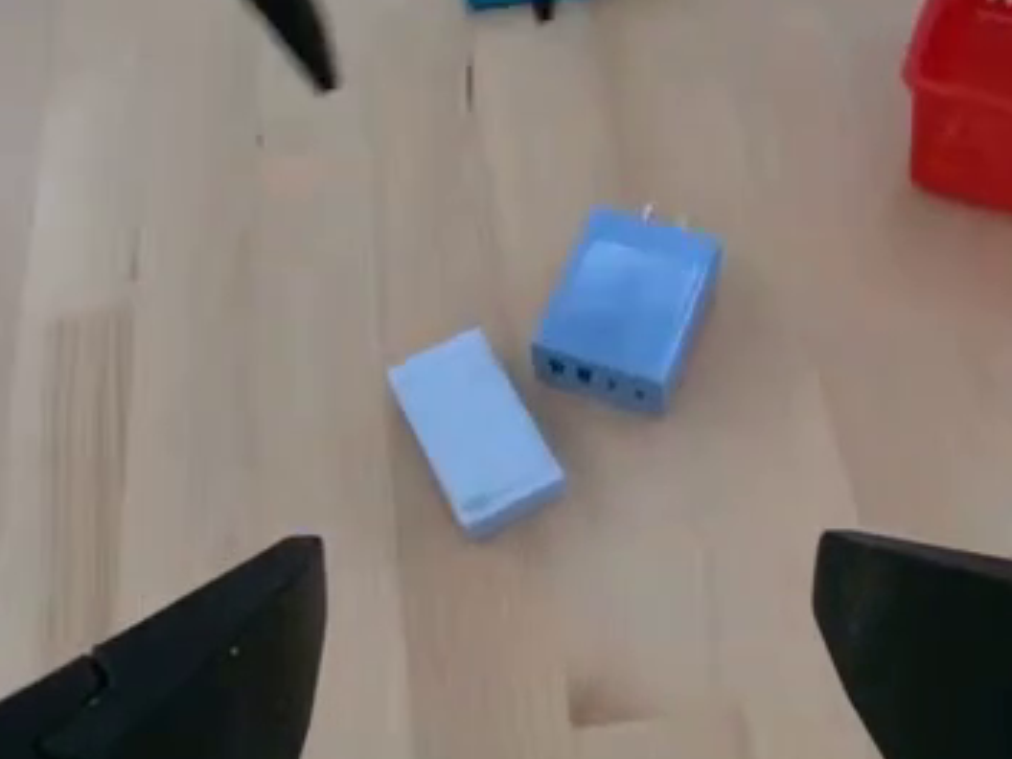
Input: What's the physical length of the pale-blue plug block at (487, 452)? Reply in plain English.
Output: Maybe 64 millimetres.
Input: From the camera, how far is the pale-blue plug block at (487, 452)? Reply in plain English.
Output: The depth is 291 millimetres.
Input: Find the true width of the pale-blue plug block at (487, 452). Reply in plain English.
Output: I'd estimate 34 millimetres.
